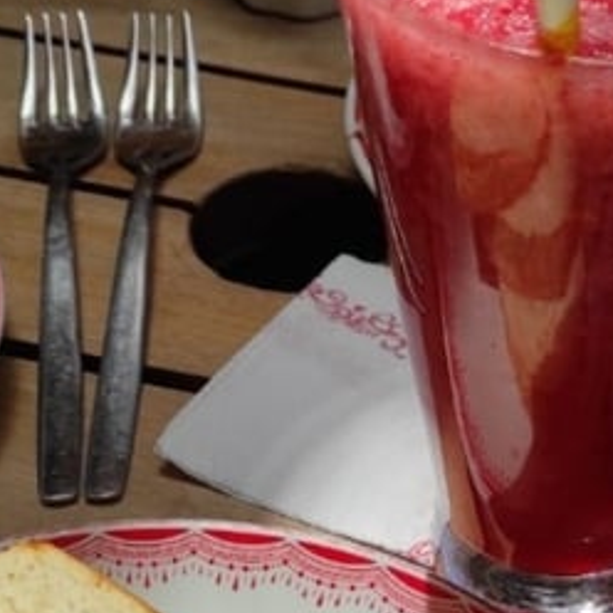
In camera coordinates, the fork at (152, 159) has a depth of 62.3 cm.
In terms of distance to the camera, between the surface at (594, 386) and the surface at (147, 166) the larger belongs to the surface at (147, 166).
As far as I can tell, the tall glass of red juice is 43.9 cm from the camera.
Relative to the camera, the surface at (468, 127) sits at a depth of 44.2 cm.
Relative to the camera, the surface at (114, 399) sits at a depth of 55.7 cm.
The fork at (152, 159) lies at a distance from the tall glass of red juice at (594, 166) of about 21.1 cm.
From the surface at (468, 127) to the surface at (147, 166) it is 19.6 cm.
